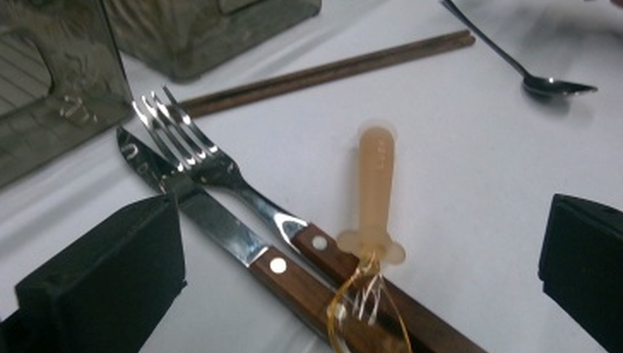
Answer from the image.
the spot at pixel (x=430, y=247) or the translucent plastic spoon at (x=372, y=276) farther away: spot at pixel (x=430, y=247)
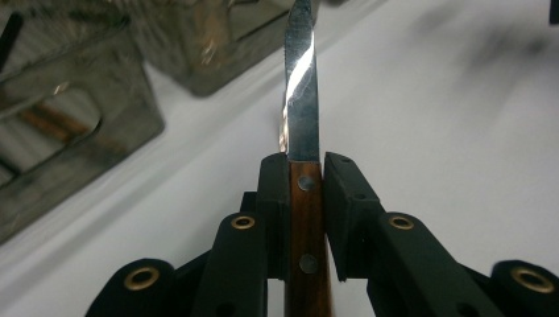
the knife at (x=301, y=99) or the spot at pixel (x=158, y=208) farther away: spot at pixel (x=158, y=208)
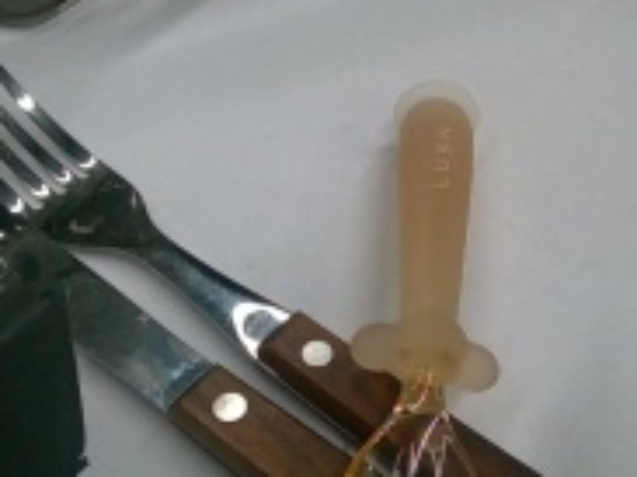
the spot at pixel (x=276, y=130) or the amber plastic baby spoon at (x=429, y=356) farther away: spot at pixel (x=276, y=130)
